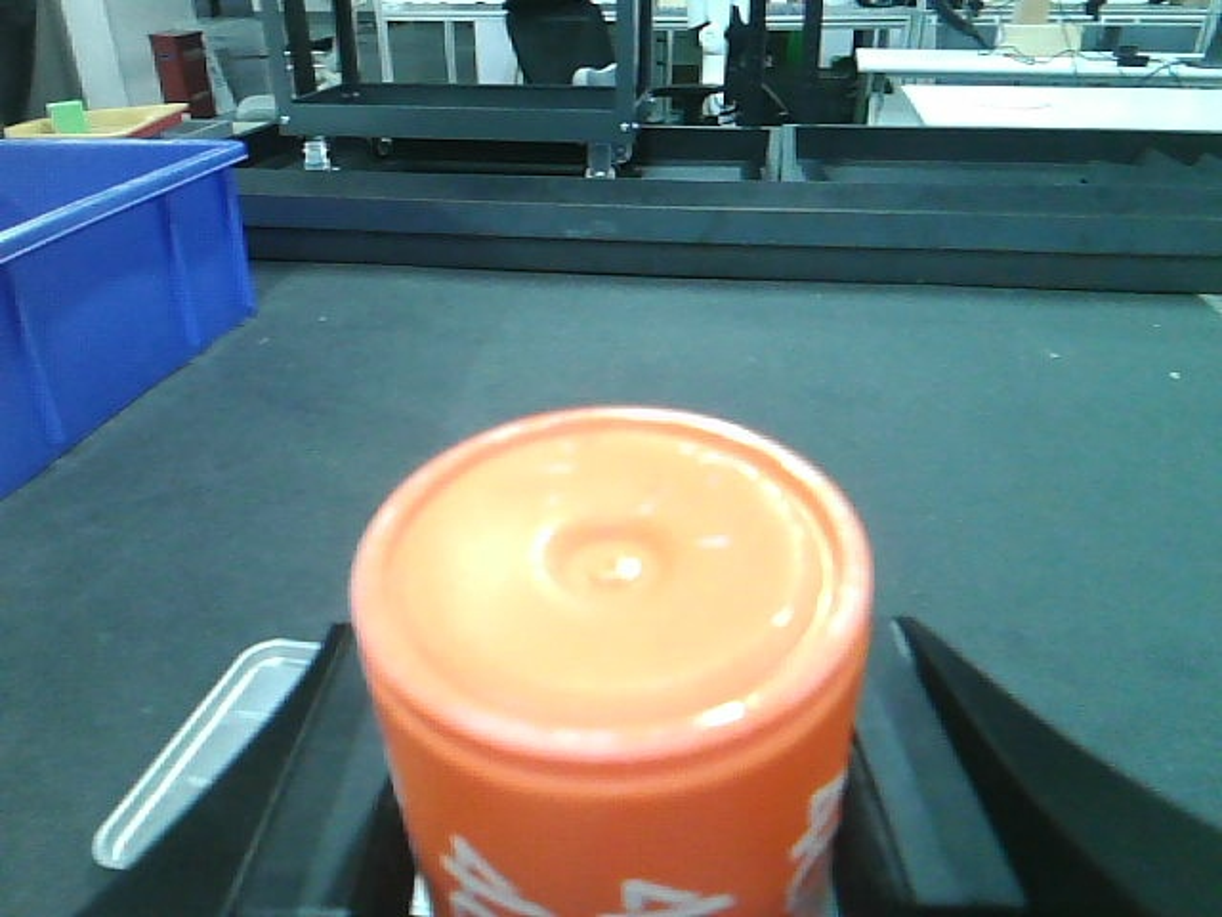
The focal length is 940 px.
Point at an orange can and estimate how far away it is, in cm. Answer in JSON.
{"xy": [611, 612], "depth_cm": 8.3}
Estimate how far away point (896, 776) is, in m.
0.087
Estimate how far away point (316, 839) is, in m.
0.078
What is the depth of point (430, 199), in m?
1.069
